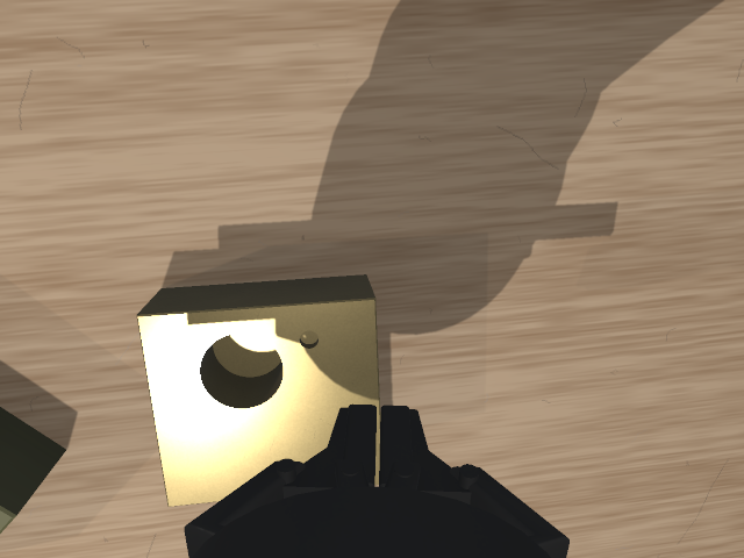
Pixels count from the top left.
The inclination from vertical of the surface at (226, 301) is 0°.
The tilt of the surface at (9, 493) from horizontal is 90°.
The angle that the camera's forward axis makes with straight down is 17°.
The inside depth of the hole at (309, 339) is 4 mm.
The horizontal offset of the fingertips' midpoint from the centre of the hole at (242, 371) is 42 mm.
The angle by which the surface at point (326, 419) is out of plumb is 90°.
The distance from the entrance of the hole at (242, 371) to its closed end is 24 mm.
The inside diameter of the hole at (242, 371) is 27 mm.
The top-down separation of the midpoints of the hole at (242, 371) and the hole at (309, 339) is 25 mm.
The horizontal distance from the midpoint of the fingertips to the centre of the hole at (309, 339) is 24 mm.
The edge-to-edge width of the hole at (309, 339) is 6 mm.
